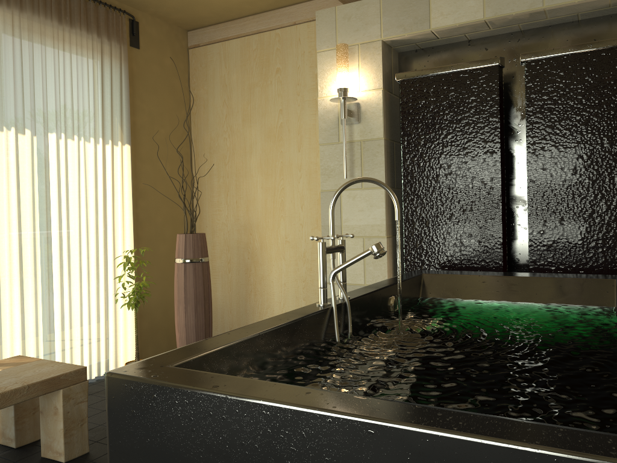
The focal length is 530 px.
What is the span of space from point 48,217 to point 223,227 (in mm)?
1417

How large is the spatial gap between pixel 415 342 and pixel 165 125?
313cm

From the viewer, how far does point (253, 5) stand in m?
4.01

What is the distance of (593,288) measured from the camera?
2403 mm

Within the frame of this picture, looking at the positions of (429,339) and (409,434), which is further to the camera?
(429,339)

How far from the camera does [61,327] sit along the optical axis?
3.39m

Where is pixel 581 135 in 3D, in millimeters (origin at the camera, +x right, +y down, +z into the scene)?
(1443, -463, 2828)

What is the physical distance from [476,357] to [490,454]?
2.89 feet

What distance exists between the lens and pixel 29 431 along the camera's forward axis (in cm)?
260

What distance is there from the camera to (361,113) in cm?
342

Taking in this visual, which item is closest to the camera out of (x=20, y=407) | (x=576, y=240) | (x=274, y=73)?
(x=20, y=407)

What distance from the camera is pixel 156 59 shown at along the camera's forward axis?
419cm

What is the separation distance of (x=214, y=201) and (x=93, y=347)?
1481 mm

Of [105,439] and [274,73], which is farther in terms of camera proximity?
[274,73]

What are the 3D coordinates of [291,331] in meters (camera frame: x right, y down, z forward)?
(-0.05, 0.33, 1.64)

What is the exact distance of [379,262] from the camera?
338 centimetres

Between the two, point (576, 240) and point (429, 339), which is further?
point (576, 240)

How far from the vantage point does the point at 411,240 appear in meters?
3.29

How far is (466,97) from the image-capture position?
3.11 meters

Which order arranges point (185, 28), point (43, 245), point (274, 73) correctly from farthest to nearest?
point (185, 28) → point (274, 73) → point (43, 245)

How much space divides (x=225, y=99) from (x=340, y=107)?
1.36 meters

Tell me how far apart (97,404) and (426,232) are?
7.21 ft

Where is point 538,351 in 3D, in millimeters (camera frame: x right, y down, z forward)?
(707, 395, 1642)
